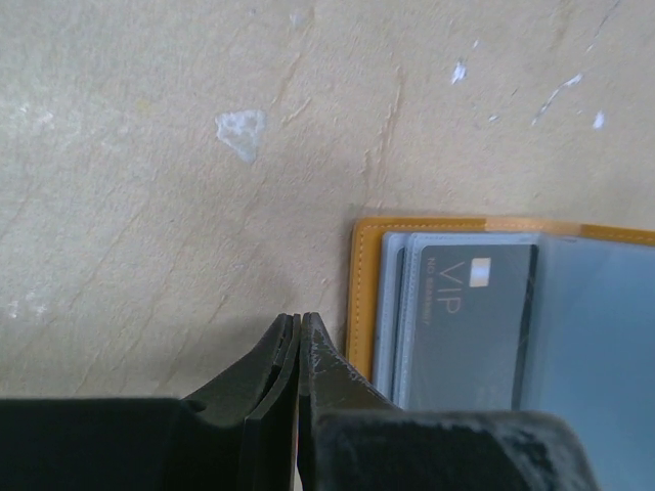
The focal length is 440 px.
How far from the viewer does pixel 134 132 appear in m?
0.138

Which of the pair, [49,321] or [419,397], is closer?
[49,321]

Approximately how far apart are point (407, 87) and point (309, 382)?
11.9 cm

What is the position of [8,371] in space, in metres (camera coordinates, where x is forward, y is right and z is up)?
(0.138, -0.102, -0.041)

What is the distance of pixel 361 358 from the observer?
172 millimetres

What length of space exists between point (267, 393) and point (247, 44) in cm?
11.4

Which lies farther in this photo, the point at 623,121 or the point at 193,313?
the point at 623,121

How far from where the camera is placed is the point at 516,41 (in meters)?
0.171

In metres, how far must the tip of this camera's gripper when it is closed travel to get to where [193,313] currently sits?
0.038

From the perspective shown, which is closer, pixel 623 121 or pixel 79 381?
pixel 79 381

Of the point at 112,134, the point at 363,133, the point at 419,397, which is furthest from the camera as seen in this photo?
the point at 419,397

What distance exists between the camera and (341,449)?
3.0cm

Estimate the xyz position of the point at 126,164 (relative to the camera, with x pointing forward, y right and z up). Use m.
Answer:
(0.139, -0.064, 0.026)

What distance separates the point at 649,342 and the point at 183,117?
0.563ft

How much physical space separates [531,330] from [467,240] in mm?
52

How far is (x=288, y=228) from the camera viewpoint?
157 millimetres

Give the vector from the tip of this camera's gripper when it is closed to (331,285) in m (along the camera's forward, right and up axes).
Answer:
(0.017, 0.010, 0.011)

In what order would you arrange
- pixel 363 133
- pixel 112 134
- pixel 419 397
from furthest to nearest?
pixel 419 397 > pixel 363 133 > pixel 112 134

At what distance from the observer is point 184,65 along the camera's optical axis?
0.458 feet

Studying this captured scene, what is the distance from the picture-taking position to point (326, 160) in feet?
0.516

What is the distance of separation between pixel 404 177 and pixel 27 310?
0.136 metres

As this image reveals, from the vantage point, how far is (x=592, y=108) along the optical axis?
0.610ft

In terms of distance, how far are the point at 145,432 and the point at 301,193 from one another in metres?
0.129

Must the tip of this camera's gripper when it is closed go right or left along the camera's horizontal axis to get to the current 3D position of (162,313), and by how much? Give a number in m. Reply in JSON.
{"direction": "left", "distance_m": 0.048}

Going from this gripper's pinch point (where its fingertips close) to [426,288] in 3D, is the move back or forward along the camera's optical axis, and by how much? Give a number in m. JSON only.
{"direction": "forward", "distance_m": 0.027}

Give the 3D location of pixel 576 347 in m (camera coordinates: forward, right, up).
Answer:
(0.170, 0.097, -0.040)

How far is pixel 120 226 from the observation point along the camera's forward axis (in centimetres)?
14.1
